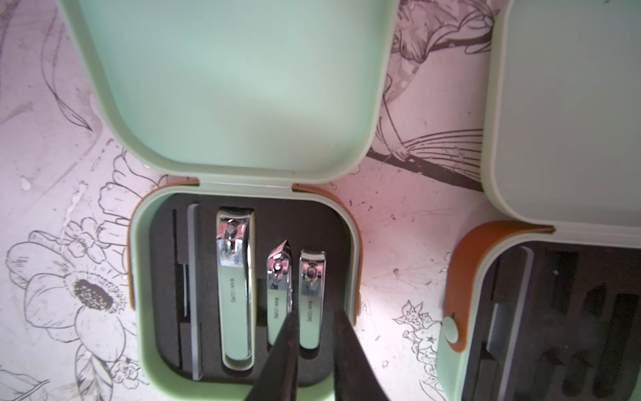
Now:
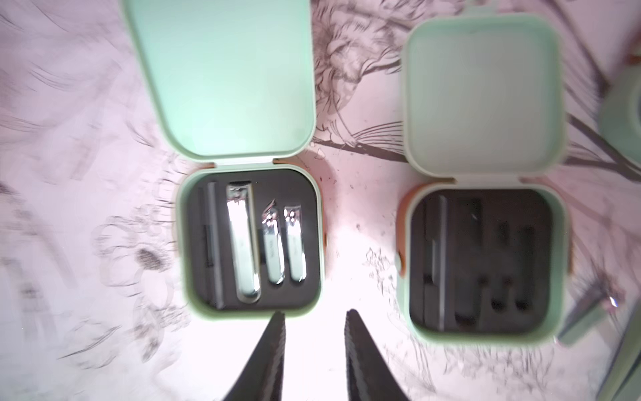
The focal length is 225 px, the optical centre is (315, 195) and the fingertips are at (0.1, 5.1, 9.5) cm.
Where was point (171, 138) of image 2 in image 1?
[126, 130]
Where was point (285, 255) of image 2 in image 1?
[295, 317]
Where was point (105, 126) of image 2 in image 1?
[8, 87]
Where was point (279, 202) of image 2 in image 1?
[294, 243]
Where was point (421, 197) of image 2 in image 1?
[502, 249]
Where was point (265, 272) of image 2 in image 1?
[264, 336]
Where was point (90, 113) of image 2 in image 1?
out of view
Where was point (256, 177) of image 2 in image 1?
[263, 205]
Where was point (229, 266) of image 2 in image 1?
[213, 324]
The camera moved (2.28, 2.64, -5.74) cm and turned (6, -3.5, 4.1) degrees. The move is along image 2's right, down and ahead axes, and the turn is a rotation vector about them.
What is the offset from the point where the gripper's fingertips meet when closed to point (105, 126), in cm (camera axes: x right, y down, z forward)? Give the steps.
Match in image 1: (8, 87)
Lens distortion: small
Without the rotation = (8, 87) rotated by (-6, 3.5, -4.1) degrees = (49, 140)
Shift in x = 49 - 105 = -56 px
Pixels from centre = 49 - 315 = -266 px
Depth = (focal length * move right - pixels from centre * move ahead) / shift = (225 * 2.28 - (-266) * (-5.74)) / (-56) = (513 - 1526.84) / (-56) = -1013.84 / (-56) = 18.1 cm
Right of the camera: about -17.0 cm
Down from the camera: about -5.3 cm
Offset = (right, down, depth) - fingertips = (-17.0, -5.3, 18.1) - (0.1, 5.1, 9.5) = (-17.1, -10.4, 8.6) cm
Between the fingers? no
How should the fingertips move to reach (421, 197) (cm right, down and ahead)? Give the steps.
Match in image 1: (502, 249)
Lens distortion: small
Without the rotation = (502, 249) rotated by (-6, 3.5, -4.1) degrees = (537, 263)
Shift in x = 537 - 421 = 116 px
Pixels from centre = 537 - 315 = 222 px
Depth = (focal length * move right - pixels from centre * move ahead) / shift = (225 * 2.28 - 222 * (-5.74)) / 116 = (513 - (-1274.28)) / 116 = 1787.28 / 116 = 15.4 cm
Right of the camera = (x - centre x) * depth / focal length = (421 - 315) * 15.4 / 225 = 7.3 cm
Down from the camera = (y - centre y) * depth / focal length = (197 - 195) * 15.4 / 225 = 0.1 cm
Offset = (right, down, depth) - fingertips = (7.3, 0.1, 15.4) - (0.1, 5.1, 9.5) = (7.2, -5.0, 5.9) cm
Between the fingers? no
